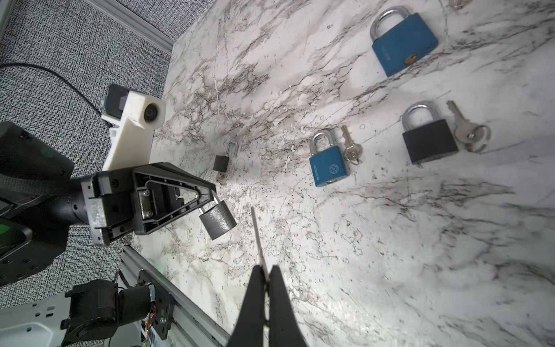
### Suppose the lens is sharp at the distance of the dark padlock at (430, 143). Is the black padlock at (222, 159) blurry from being in front of the focus or behind the focus?
A) behind the focus
B) in front of the focus
A

### Suppose the camera were aimed squarely at the dark padlock at (430, 143). Which way, left or right, should it pan to center the grey padlock at (216, 218)?
A) right
B) left
B

### Scanning the photo from left to right, which object comes up first: the grey padlock at (216, 218) or the dark padlock at (430, 143)?
A) the dark padlock
B) the grey padlock
B

### Which of the grey padlock at (216, 218) or the dark padlock at (430, 143) has the larger y coordinate if y increases downward in the image?
A) the dark padlock
B) the grey padlock
B

### If the lens is focused on the black padlock at (222, 159), should I tell the photographer to turn the focus nearer or farther to sharpen the dark padlock at (430, 143)?
A) nearer
B) farther
A

